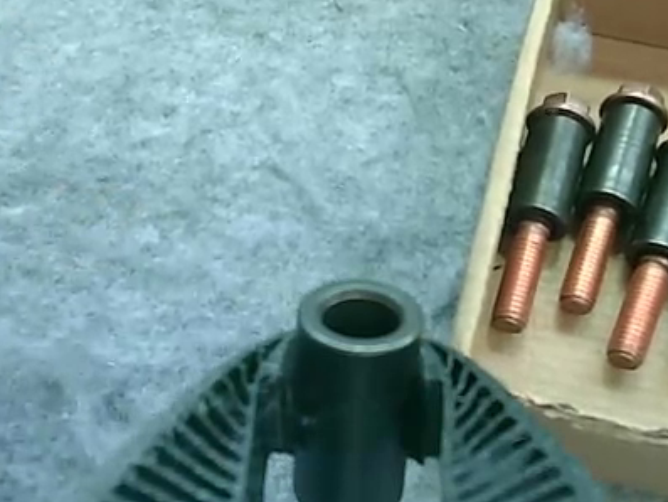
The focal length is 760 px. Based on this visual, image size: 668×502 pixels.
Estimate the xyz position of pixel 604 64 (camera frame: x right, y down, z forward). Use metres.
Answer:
(0.091, -0.062, 0.246)

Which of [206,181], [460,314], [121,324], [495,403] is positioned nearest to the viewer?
[495,403]

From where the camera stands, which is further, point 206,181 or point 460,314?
point 206,181

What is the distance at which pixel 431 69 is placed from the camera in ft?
0.824

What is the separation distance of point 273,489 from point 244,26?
15.7 cm

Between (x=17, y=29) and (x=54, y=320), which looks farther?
(x=17, y=29)

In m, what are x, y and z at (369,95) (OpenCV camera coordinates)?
(0.012, -0.051, 0.247)

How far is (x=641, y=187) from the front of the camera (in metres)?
0.205

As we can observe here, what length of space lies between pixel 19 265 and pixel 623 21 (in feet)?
0.663

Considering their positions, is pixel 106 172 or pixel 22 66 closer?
pixel 106 172

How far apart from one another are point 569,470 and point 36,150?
0.202 m

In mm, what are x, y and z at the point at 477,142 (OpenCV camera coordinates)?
(45, -34, 235)

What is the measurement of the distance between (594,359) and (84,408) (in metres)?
0.131

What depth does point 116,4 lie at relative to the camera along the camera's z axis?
27.3 cm

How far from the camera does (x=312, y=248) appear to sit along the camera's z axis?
0.719 ft

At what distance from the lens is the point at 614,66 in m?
0.246

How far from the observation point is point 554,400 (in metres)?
0.191

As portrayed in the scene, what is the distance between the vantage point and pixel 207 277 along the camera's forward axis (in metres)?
0.217

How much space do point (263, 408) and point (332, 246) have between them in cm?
11.4

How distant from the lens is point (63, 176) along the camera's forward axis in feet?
0.774

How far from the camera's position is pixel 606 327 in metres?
0.200

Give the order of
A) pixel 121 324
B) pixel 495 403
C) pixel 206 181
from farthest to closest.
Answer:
pixel 206 181
pixel 121 324
pixel 495 403

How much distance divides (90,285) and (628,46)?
18.8 cm
